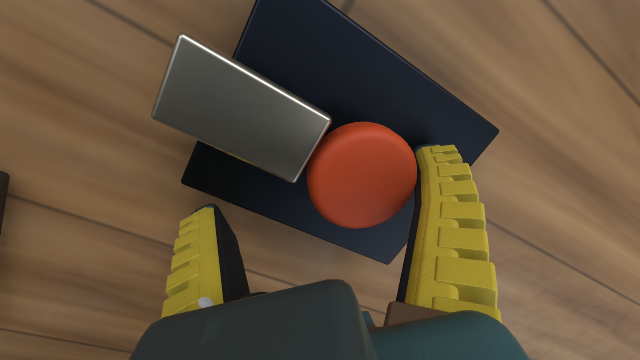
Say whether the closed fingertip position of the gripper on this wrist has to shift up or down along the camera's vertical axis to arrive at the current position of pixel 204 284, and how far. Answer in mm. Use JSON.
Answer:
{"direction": "down", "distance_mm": 26}

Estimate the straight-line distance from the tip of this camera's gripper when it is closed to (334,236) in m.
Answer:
0.025

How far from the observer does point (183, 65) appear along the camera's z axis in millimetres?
80

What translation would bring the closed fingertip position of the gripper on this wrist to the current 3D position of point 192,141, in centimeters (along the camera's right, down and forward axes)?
(-7.2, -3.2, 0.7)

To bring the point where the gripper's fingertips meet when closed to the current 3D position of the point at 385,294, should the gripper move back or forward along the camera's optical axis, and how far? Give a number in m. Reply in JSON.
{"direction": "forward", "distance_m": 0.085}

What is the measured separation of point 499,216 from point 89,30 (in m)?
0.282

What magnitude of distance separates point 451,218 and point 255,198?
8.9cm

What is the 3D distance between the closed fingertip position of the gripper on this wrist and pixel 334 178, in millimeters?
47

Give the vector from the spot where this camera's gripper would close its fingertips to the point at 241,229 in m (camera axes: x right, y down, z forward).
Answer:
(-0.053, 0.025, 0.037)

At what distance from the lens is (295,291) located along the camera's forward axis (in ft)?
0.115

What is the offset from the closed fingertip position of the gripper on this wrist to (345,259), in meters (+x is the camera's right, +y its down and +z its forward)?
(0.021, 0.053, 0.062)

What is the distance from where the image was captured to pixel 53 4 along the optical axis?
11.6 centimetres

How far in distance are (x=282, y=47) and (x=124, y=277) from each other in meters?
0.191

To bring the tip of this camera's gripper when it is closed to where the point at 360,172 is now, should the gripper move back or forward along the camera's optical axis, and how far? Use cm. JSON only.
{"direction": "back", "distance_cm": 4.5}

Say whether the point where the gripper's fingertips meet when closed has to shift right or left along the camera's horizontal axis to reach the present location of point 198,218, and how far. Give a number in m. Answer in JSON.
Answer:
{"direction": "left", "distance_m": 0.060}

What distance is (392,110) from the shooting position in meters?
0.121

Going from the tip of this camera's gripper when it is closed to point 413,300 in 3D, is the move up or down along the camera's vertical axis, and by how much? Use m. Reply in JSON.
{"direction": "down", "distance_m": 0.020}

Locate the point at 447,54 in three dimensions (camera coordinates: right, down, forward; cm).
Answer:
(7.2, -7.1, 14.8)

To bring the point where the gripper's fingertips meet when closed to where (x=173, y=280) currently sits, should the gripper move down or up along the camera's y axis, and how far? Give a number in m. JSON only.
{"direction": "down", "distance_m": 0.027}

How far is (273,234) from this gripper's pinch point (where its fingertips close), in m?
0.061
